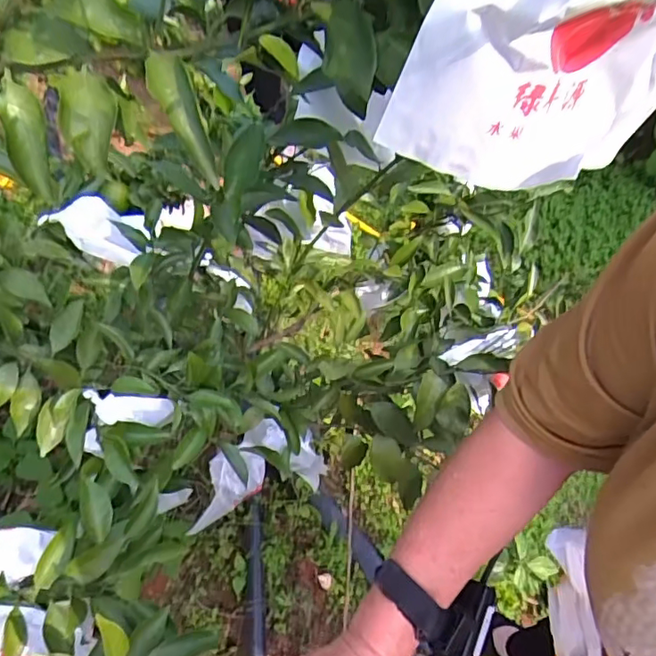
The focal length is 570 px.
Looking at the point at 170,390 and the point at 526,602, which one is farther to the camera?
the point at 526,602

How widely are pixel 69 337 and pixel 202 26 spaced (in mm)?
415

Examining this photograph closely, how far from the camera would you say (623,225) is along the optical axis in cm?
171.3

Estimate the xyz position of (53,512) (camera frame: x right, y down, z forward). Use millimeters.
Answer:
(-562, 379, 1167)

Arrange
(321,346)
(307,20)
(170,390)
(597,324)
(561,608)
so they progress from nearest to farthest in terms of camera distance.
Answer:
(597,324) → (307,20) → (561,608) → (170,390) → (321,346)

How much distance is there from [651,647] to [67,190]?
2.933 feet

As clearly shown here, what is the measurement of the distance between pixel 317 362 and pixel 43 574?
0.385 metres

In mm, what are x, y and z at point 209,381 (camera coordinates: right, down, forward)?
(-143, 64, 690)

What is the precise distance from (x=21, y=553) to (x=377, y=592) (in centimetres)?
47.7

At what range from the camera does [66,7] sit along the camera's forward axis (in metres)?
0.397

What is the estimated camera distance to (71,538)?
2.100 feet

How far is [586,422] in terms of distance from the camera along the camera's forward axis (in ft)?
1.185

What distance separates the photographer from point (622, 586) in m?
0.289

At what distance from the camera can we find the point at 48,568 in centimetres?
62.1

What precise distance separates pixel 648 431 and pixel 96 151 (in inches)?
15.53

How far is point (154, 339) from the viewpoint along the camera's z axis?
0.763 m

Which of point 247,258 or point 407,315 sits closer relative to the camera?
point 247,258

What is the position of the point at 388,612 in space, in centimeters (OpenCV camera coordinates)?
(4.4, 20.6, 41.2)

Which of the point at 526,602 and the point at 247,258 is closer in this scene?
the point at 247,258

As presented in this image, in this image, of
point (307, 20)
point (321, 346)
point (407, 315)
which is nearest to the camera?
point (307, 20)

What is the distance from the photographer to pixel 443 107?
294 millimetres

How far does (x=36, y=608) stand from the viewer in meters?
0.643

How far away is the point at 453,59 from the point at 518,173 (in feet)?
0.272
